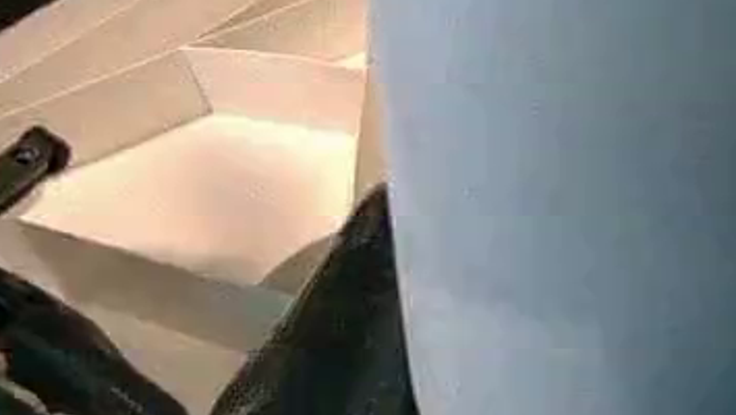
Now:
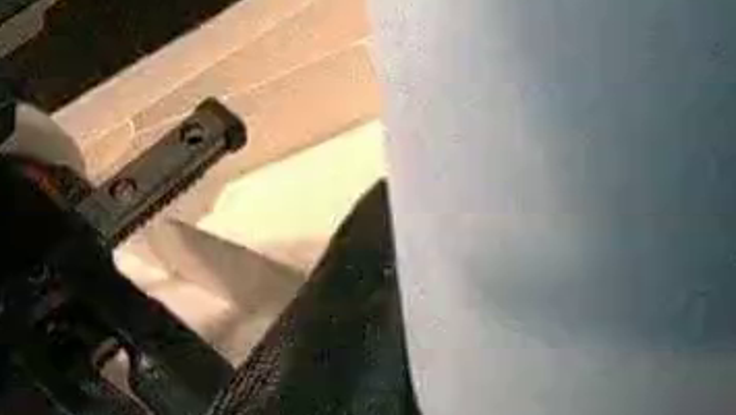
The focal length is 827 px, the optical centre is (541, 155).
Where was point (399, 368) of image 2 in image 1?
on the gripper
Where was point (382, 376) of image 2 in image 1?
on the gripper
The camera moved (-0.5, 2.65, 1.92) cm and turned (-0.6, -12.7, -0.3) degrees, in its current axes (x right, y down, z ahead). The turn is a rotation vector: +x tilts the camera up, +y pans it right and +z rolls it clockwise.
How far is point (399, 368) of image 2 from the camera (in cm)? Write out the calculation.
Same point in image 1: it moves with the camera, so can't triangulate
Depth by eye ≈ 7.3 cm
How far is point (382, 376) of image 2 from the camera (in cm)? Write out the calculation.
Same point in image 1: it moves with the camera, so can't triangulate
Depth by eye ≈ 7.2 cm
